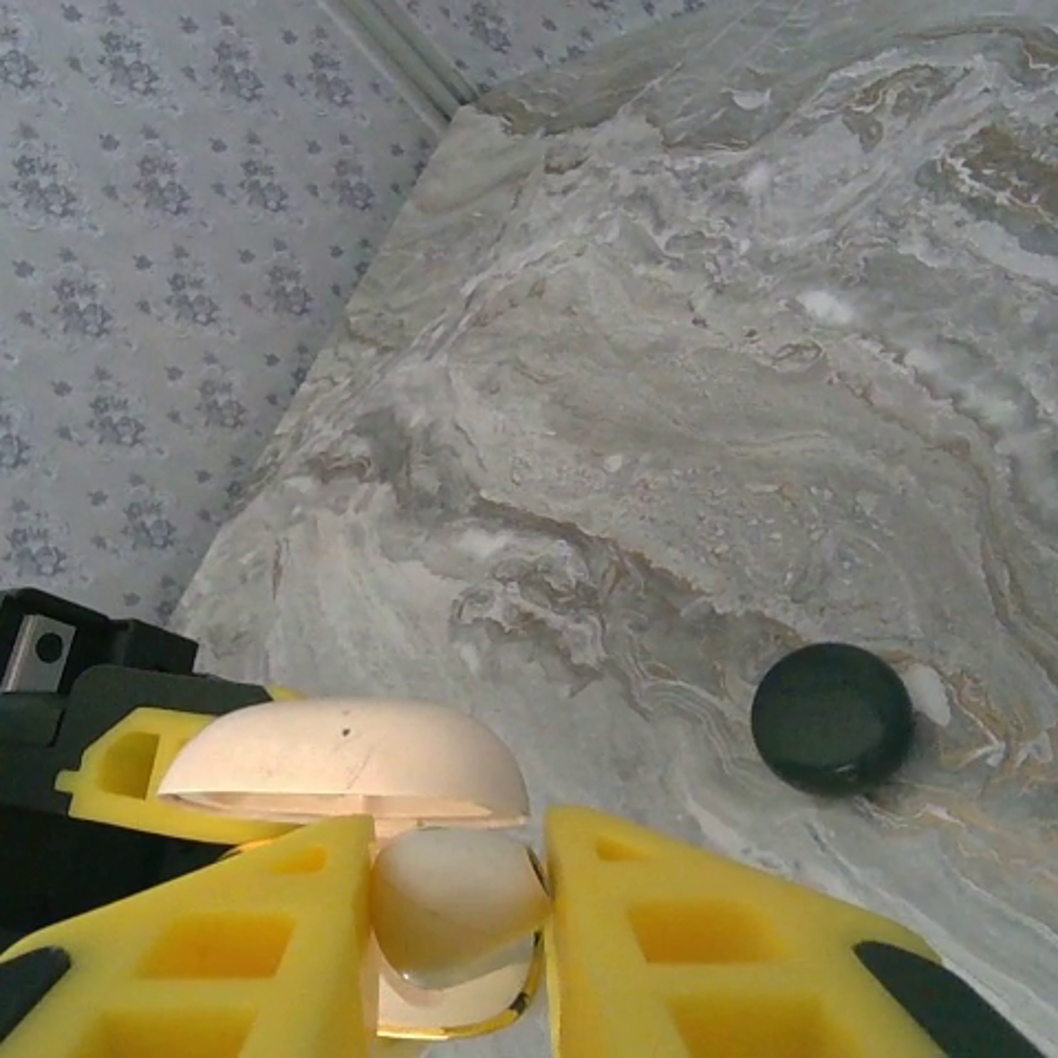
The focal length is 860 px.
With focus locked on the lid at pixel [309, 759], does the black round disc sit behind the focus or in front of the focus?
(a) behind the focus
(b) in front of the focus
(a)
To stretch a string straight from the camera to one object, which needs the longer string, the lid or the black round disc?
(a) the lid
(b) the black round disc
(b)
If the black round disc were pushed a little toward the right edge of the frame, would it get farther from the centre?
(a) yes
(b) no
(a)
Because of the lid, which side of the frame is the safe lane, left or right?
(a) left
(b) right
(b)
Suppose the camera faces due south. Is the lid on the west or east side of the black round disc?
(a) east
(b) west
(a)
